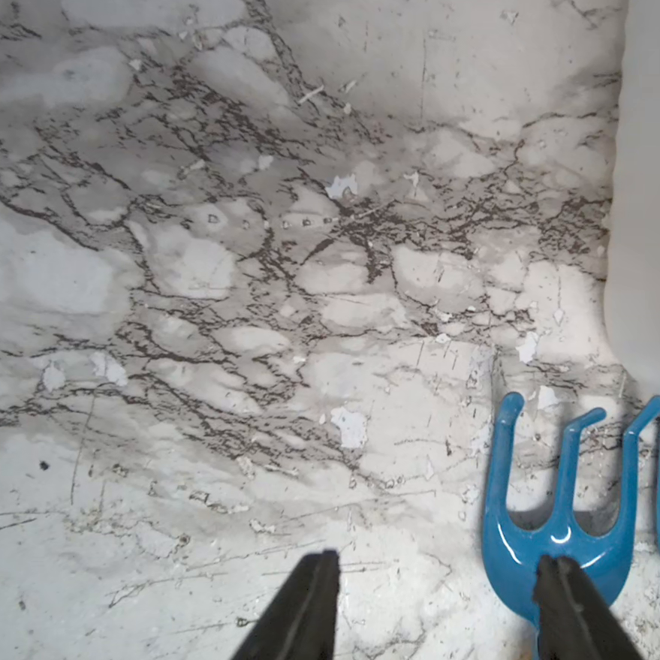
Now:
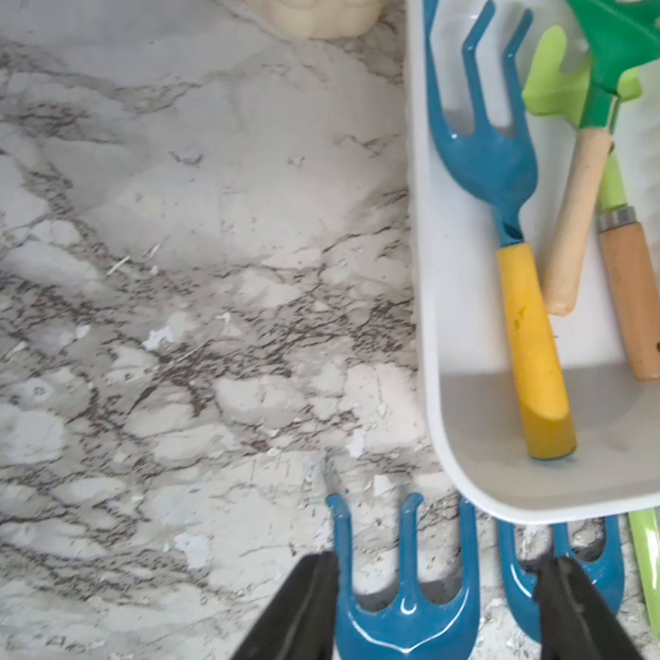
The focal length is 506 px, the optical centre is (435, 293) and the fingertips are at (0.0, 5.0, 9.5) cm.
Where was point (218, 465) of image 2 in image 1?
[386, 340]
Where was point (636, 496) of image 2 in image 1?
out of view
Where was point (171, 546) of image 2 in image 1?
[327, 418]
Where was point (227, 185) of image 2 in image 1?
[435, 28]
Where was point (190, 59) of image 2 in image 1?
out of view
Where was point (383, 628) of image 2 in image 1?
[529, 550]
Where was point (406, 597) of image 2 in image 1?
[560, 521]
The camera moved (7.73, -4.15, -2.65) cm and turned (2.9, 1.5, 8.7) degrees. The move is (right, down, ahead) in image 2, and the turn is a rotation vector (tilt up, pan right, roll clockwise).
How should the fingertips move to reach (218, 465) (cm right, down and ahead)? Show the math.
In image 1: (386, 340)
Lens distortion: small
Without the rotation = (386, 340) rotated by (-2.9, -1.5, -8.7) degrees = (382, 374)
Parallax in x = 382 − 218 = 164 px
Pixels from centre = 382 − 435 = -53 px
Depth = (focal length × move right − pixels from centre × move ahead) / parallax = (506 × 7.73 − (-53) × (-2.65)) / 164 = (3911.38 − 140.45) / 164 = 3770.93 / 164 = 23.0 cm
Right of the camera ≈ -9.9 cm
Down from the camera ≈ 7.3 cm
Offset = (right, down, depth) − fingertips = (-9.9, 7.3, 23.0) − (0.0, 5.0, 9.5) = (-9.9, 2.3, 13.5) cm
Is that point where the fingertips would close? no
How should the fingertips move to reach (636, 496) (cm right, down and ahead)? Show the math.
In image 1: out of view, so can't triangulate
Estimated depth ≈ 21.5 cm
Right of the camera ≈ 8.5 cm
Down from the camera ≈ 8.0 cm
Offset = (right, down, depth) − fingertips = (8.5, 8.0, 21.5) − (0.0, 5.0, 9.5) = (8.5, 3.0, 12.0) cm
Is that point where the fingertips would close? no
